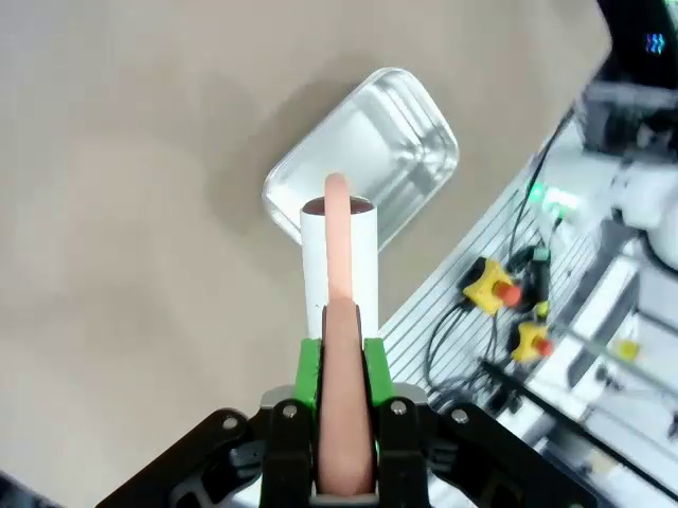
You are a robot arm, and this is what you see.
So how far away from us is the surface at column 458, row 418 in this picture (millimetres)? That's 102 millimetres.
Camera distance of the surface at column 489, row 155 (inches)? Depth: 18.1 inches.
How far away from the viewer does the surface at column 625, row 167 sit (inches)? Approximately 21.9 inches.
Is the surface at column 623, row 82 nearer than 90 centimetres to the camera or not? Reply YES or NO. NO.
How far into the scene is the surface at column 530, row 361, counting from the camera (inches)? Somewhere near 33.6 inches.
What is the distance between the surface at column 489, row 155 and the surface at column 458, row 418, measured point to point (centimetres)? The distance is about 43.2 centimetres.
